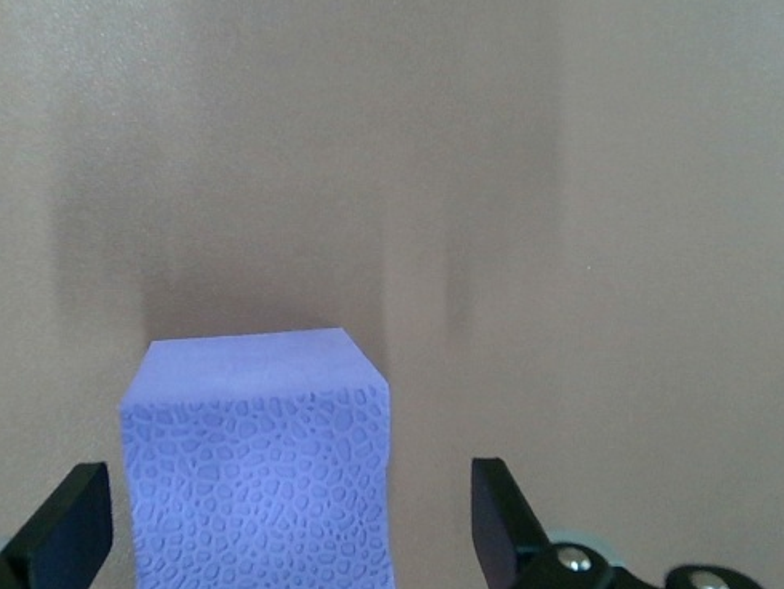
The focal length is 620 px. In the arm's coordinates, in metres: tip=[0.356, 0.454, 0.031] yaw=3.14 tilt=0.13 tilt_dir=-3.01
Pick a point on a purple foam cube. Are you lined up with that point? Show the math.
Purple foam cube: pixel (255, 436)
Going straight down, the gripper lands at: (290, 471)
Gap right in the image ≈ -0.009 m
Gap up in the image ≈ 0.021 m
Image right, in the arm's axes = (cos(yaw), sin(yaw)) = (cos(3.14), sin(3.14)) = (-1.000, 0.002)
Image up, in the arm's axes = (-sin(yaw), cos(yaw)) = (-0.002, -1.000)
Move = gap right · image right + gap up · image up = -0.009 · (-1.000, 0.002) + 0.021 · (-0.002, -1.000) = (0.009, -0.021) m
Target = tip + move = (0.356, 0.454) + (0.009, -0.021) = (0.365, 0.433) m
Length of the move = √(0.009² + (-0.021)²) = 0.023 m
Lined up (within 0.02 m)? 0.023 ≥ 0.02, so no
